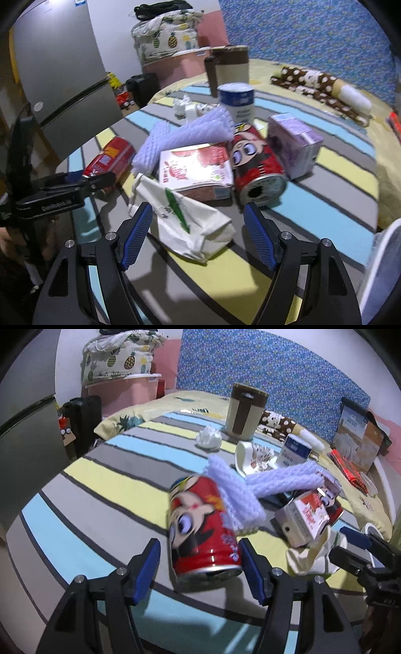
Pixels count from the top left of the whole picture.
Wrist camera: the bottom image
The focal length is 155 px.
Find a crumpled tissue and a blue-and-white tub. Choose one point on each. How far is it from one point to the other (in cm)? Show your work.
Crumpled tissue: pixel (208, 437), depth ≈ 25.2 cm
Blue-and-white tub: pixel (296, 451), depth ≈ 19.1 cm
Difference across the image ≈ 13.5 cm
Depth difference = 25.2 - 19.1 = 6.1 cm
Straight-line distance = √(difference across the image² + depth difference²) = √(13.5² + 6.1²) = 14.8 cm
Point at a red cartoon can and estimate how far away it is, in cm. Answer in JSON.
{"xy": [200, 529], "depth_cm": 9.9}
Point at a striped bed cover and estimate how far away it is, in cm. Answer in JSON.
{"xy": [100, 491], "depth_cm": 16.5}
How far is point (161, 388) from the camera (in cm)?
106.3
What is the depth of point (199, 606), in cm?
10.2
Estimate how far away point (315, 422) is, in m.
0.996
